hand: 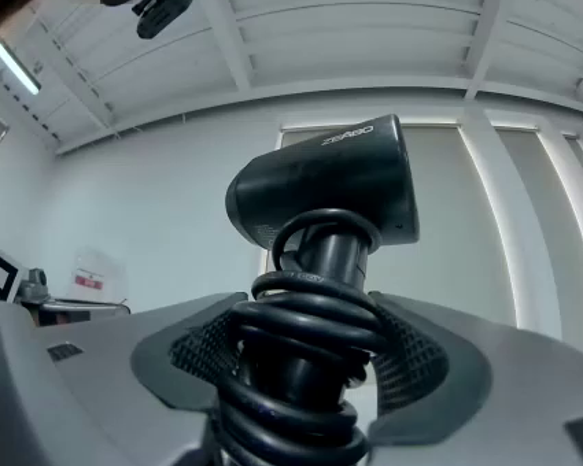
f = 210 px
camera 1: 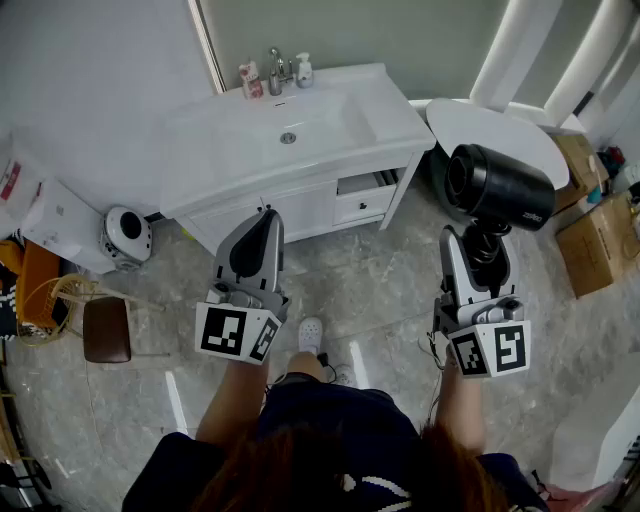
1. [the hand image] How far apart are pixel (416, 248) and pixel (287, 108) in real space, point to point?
They're about 147.7 centimeters apart.
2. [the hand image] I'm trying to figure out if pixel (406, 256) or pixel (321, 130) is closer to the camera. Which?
The nearer one is pixel (406, 256).
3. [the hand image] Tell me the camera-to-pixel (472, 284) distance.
About 103.4 centimeters.
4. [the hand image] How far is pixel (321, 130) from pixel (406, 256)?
120.8 centimeters or so.
